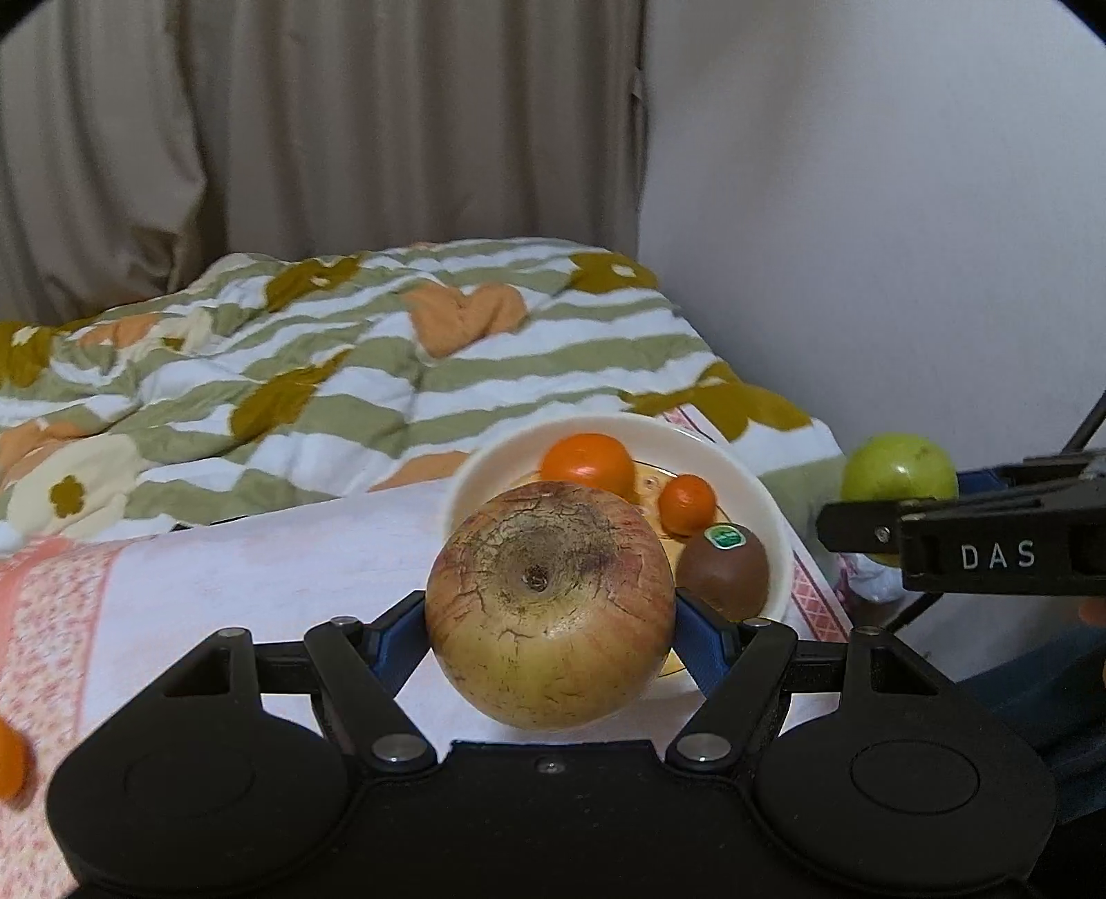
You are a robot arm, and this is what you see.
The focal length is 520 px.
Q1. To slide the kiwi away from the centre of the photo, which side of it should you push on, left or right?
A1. Left

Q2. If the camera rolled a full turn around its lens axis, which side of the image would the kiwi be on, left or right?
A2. Right

